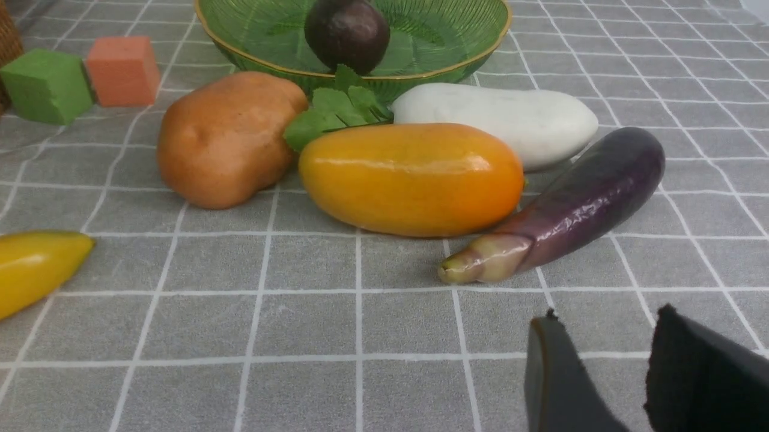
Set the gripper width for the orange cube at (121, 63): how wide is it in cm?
4.6 centimetres

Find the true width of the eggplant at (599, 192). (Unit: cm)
3.5 centimetres

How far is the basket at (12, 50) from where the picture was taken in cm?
38.2 centimetres

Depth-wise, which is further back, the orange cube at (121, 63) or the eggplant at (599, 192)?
the orange cube

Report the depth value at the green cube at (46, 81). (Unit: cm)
34.2 centimetres

